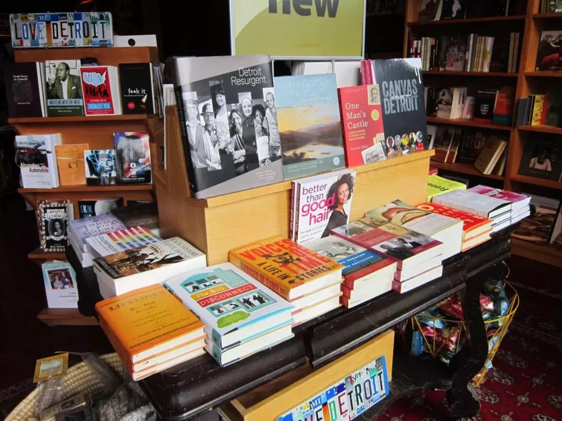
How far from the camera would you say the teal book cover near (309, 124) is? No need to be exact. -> 61 inches.
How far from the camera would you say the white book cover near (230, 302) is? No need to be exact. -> 51 inches.
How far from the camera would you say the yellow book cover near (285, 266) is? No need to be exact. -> 55 inches.
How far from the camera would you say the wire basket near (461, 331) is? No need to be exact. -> 81 inches.
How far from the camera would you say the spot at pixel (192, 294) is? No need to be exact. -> 52 inches.
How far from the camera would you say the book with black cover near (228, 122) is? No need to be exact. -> 56 inches.
